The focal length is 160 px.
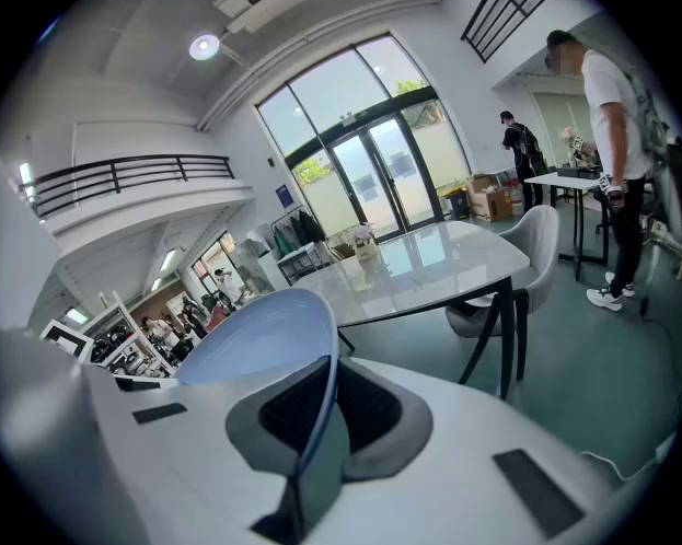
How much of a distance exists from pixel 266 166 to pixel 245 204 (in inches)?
40.70

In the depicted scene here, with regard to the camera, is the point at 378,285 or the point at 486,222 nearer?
the point at 378,285

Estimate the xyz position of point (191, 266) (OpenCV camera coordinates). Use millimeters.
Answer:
(-5919, -272, 5174)

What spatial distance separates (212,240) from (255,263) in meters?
2.214

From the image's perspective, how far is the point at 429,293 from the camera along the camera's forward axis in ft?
1.370

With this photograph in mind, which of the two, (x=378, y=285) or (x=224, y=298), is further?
(x=224, y=298)

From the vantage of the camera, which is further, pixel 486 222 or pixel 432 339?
pixel 486 222

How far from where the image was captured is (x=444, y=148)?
2549 mm

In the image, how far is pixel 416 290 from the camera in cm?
45.9

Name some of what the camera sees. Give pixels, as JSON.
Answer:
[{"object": "plate", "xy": [261, 336]}]

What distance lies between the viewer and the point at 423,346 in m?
1.007

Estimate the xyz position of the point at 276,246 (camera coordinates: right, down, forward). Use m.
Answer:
(-1.509, -0.607, 3.692)

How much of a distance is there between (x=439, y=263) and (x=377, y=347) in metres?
0.906

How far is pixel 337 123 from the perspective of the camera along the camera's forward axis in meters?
2.735

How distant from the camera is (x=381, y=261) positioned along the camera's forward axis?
795 mm

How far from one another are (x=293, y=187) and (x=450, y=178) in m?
3.238

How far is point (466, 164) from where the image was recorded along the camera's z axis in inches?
100.73

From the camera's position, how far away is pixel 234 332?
18.5 centimetres
